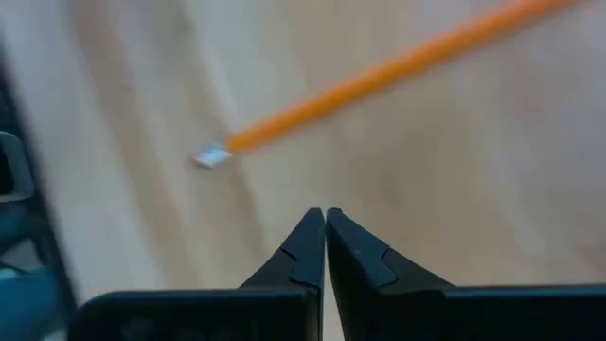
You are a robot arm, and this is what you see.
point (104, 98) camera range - 16.9 centimeters
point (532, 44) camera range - 9.7 centimeters
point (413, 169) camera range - 11.3 centimeters
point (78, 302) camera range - 19.0 centimeters
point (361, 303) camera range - 7.0 centimeters
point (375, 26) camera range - 11.4 centimeters
